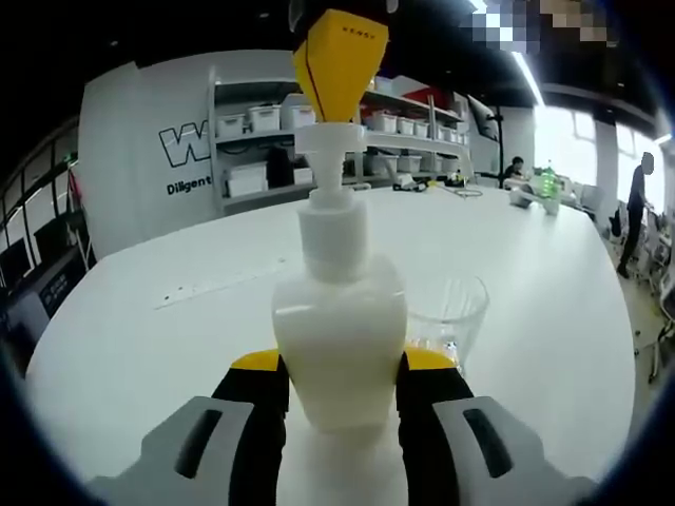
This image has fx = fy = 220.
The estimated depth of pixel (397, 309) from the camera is 8.8 cm.
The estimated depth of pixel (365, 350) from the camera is 8.7 cm.
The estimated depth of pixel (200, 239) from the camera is 60.7 cm.
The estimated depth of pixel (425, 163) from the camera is 336.2 cm.
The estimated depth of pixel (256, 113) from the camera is 161.4 cm.
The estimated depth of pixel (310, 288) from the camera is 9.0 cm.
